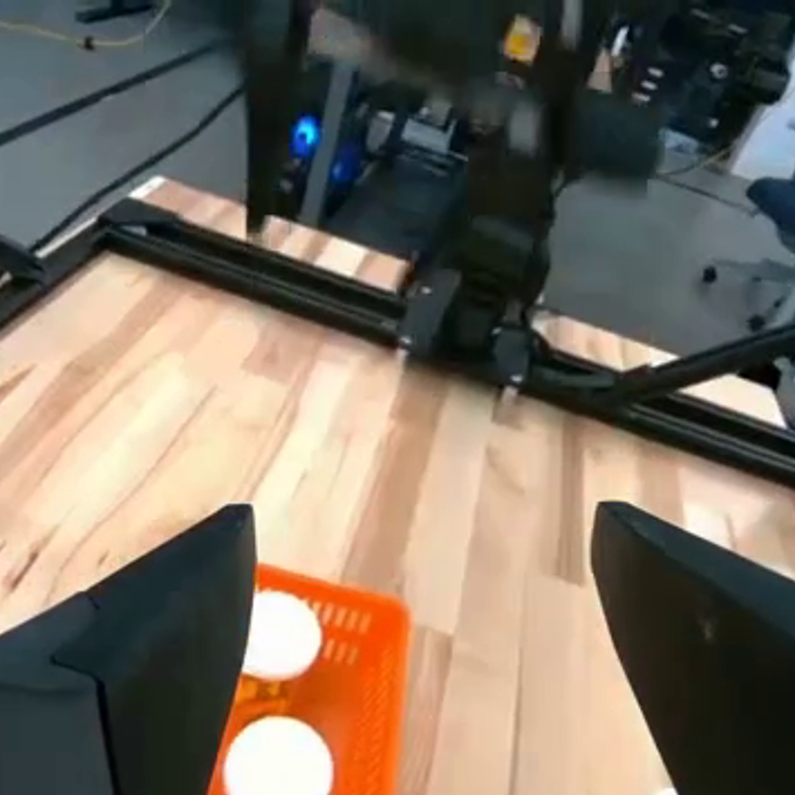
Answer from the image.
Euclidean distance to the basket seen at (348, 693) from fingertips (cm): 33.0
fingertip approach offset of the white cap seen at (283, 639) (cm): 19.2
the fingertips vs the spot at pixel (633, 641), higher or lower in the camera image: higher
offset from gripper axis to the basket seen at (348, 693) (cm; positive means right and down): (-2.1, 23.4)
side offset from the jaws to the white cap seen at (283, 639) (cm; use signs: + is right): -5.0
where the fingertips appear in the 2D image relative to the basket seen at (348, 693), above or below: above
